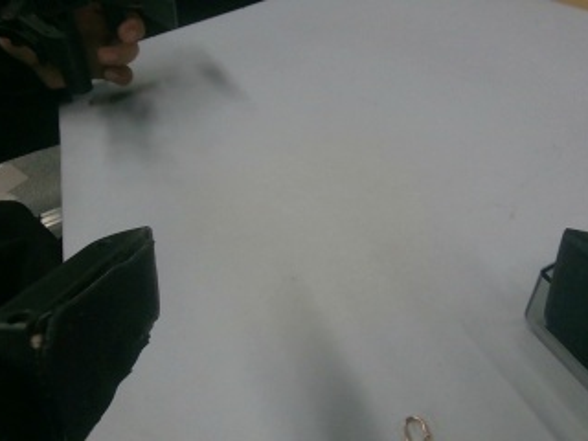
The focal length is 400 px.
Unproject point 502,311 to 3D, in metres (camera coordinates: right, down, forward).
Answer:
(0.101, 0.044, 0.188)

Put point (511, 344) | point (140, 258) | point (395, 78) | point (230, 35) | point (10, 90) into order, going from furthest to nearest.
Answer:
point (230, 35)
point (10, 90)
point (395, 78)
point (511, 344)
point (140, 258)

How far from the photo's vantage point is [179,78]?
0.429m

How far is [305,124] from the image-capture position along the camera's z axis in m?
0.327

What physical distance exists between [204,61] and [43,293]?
1.415 ft

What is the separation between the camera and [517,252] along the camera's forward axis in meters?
0.209

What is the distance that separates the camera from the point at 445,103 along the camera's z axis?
0.312m

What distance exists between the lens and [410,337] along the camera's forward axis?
0.620ft

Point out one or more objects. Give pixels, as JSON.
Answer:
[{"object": "ring", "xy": [418, 429]}]

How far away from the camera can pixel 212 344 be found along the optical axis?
0.207 meters

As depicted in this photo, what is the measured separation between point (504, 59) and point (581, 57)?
5.9 centimetres

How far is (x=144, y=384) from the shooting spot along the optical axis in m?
0.199

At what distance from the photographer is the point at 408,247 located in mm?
225

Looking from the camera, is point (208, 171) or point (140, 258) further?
point (208, 171)

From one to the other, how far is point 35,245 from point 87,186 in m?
0.057

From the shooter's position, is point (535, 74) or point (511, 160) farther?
point (535, 74)

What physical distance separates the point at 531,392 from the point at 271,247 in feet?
0.494

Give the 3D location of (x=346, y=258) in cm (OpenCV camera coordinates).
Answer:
(3.0, 2.2, 22.8)
